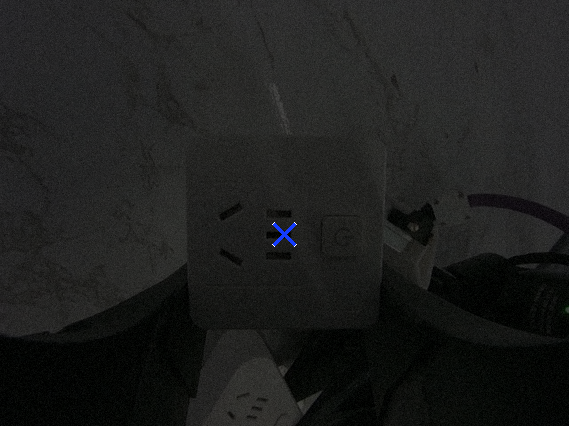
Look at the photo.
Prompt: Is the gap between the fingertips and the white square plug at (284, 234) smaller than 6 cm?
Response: Yes.

